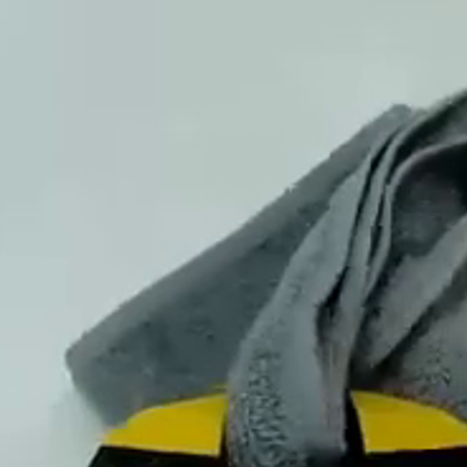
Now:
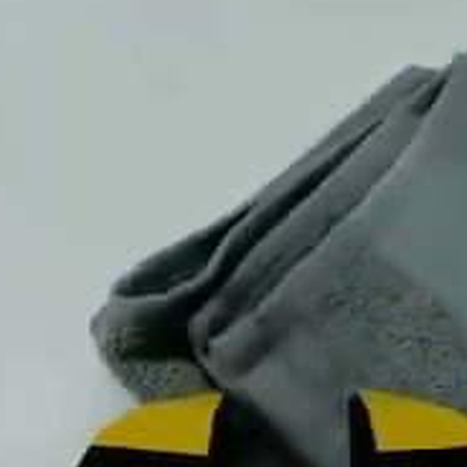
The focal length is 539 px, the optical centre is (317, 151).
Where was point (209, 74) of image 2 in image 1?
[193, 89]
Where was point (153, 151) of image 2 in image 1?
[133, 164]
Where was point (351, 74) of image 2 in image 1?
[335, 103]
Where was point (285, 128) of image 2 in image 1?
[267, 153]
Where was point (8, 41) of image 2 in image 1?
out of view
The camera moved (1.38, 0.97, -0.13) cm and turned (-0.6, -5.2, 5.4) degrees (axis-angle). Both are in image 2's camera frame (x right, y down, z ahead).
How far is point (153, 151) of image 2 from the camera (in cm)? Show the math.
Same point in image 1: (133, 164)
Lens distortion: too large to triangulate
Estimated depth ≈ 22.7 cm
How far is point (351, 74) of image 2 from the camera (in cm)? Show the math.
Same point in image 1: (335, 103)
Lens distortion: small
Without the rotation = (335, 103) rotated by (0.6, 5.2, -5.4) degrees = (379, 93)
Parallax in x = 379 − 351 = 28 px
Pixels from centre = 379 − 317 = 62 px
Depth = (focal length × move right − pixels from centre × move ahead) ÷ parallax = (539 × 1.38 − 62 × (-0.13)) ÷ 28 = (743.82 − (-8.06)) ÷ 28 = 751.88 ÷ 28 = 26.9 cm
